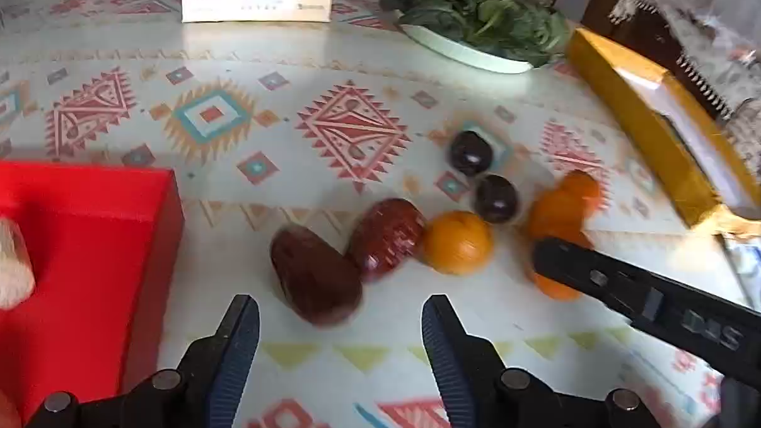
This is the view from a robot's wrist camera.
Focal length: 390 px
If the robot picked up the red tray at pixel x=102, y=231, it would carry it to the small orange at pixel x=456, y=239 by moving it to the right in the frame.
Which way the dark brown wrinkled fruit at pixel x=319, y=282 moves to reach the red tray at pixel x=102, y=231, left or right in the image: left.
